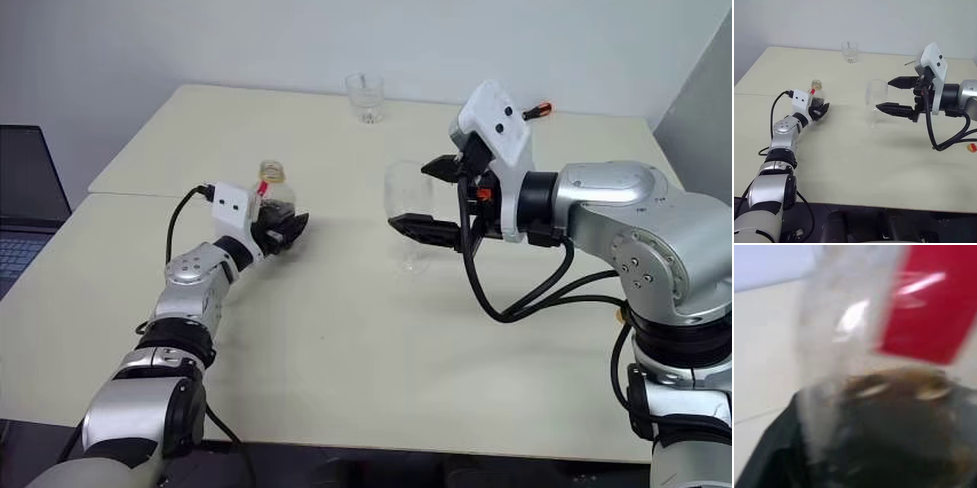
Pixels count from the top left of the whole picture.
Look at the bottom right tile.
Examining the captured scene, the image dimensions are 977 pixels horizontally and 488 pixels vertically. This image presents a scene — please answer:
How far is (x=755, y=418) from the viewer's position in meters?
0.184

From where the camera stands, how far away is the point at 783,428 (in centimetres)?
6.7

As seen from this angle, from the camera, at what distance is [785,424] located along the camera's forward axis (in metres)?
0.069

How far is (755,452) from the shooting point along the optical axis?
62mm

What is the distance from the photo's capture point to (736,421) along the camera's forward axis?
183mm
